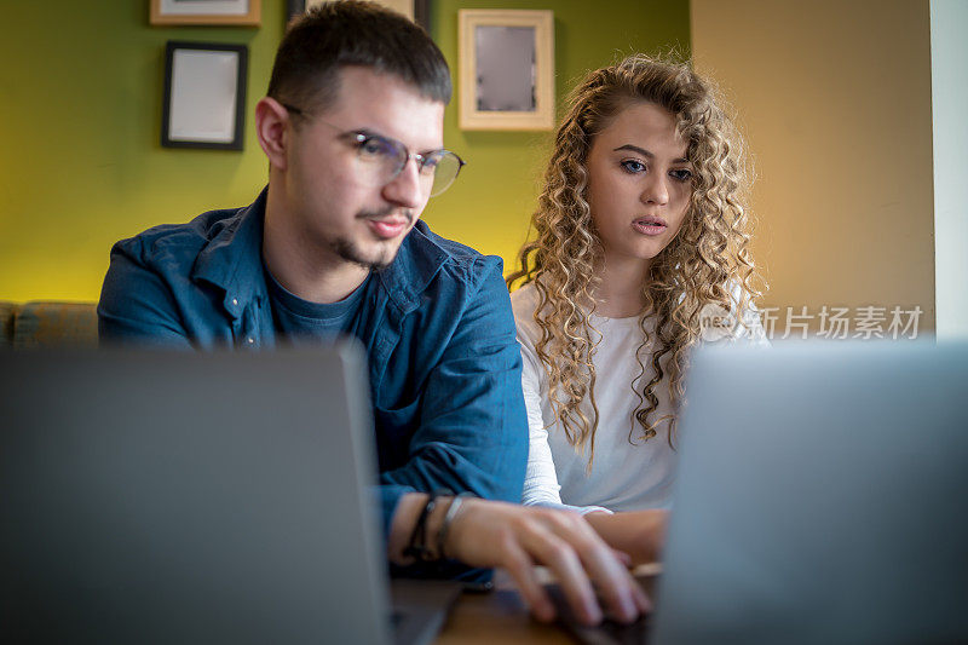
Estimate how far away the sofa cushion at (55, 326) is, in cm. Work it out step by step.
Endpoints: (13, 324), (97, 324)
Actual size ≈ 24.9 cm
Size in pixels = 97 - 13 = 84 px
Focal length ≈ 760 px
Distance from the camera = focal length * actual size / size in pixels = 760 * 24.9 / 84 = 225.3 cm
